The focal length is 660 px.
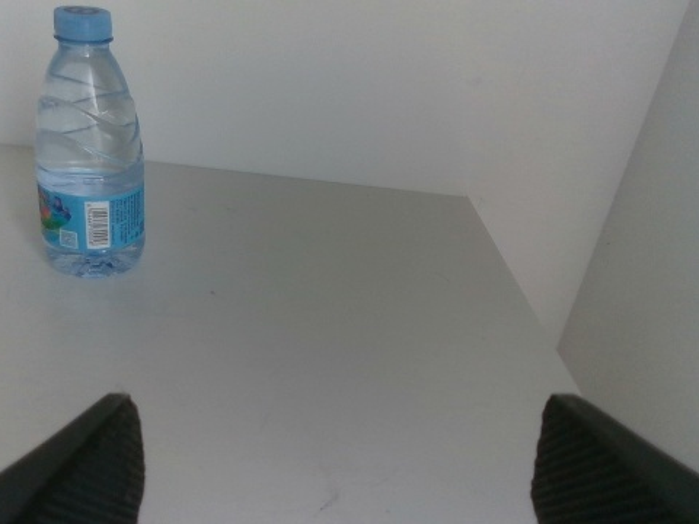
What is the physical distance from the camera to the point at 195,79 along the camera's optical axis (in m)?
0.593

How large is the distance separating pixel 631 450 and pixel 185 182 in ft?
1.822

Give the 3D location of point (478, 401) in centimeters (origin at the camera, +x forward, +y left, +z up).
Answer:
(38.6, -7.4, -8.0)

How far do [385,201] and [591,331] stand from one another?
0.269 m

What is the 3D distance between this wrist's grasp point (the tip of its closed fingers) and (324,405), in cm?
24.4

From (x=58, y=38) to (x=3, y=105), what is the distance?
0.866ft

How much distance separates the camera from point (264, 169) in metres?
0.646

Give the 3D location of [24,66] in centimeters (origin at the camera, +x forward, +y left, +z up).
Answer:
(57.0, 29.0, 17.5)

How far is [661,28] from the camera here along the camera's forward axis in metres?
0.616

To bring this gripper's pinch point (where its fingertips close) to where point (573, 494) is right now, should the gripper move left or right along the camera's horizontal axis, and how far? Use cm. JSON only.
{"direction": "right", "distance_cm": 3.7}

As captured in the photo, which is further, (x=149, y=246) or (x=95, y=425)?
(x=149, y=246)

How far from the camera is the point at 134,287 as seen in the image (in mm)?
432

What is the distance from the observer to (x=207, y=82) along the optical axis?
1.951 ft

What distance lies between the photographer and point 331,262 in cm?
51.1

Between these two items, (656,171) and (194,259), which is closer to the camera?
(194,259)

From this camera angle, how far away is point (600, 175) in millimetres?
688

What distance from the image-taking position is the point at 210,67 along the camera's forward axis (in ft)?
1.932

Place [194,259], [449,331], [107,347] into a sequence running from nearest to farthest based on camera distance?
[107,347] → [449,331] → [194,259]

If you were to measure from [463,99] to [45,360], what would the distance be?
442mm

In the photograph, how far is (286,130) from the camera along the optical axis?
628 mm

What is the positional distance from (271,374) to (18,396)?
13.3 cm

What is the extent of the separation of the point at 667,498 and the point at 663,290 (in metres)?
0.572

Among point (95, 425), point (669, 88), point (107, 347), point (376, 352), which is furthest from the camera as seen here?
point (669, 88)

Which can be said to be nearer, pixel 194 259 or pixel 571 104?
pixel 194 259

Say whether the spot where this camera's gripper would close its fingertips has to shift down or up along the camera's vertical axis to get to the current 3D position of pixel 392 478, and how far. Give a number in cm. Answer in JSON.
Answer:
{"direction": "down", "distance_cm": 7.1}

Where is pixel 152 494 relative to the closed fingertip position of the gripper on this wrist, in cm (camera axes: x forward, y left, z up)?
(16.5, 8.5, -6.9)

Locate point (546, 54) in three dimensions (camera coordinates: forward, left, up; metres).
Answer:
(0.617, -0.178, 0.188)
